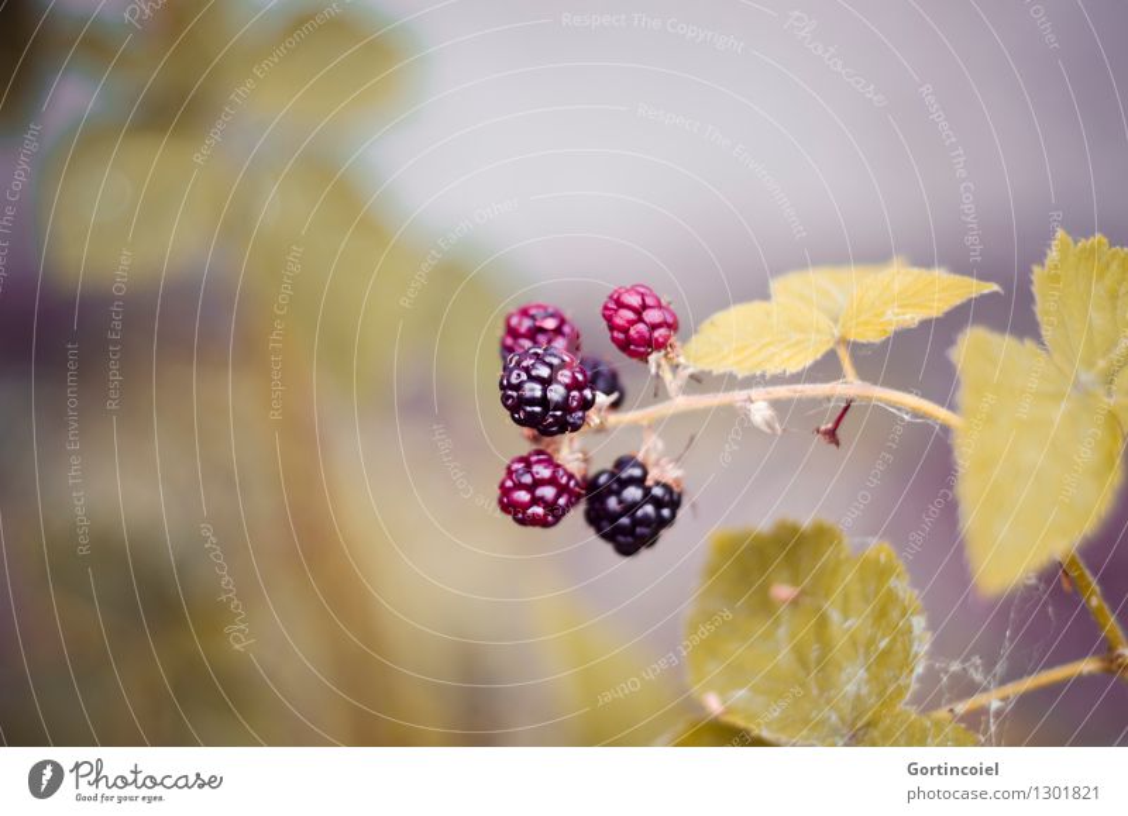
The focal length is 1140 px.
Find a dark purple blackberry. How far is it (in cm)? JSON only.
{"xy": [629, 506], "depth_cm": 20.0}
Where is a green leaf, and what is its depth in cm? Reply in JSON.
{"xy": [824, 316], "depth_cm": 20.4}
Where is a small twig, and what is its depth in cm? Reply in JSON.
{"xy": [787, 395], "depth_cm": 18.2}
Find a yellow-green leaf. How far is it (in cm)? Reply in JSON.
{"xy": [1028, 458], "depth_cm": 17.6}
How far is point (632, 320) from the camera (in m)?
0.190
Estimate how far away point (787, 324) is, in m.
0.205
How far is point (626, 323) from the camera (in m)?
0.190
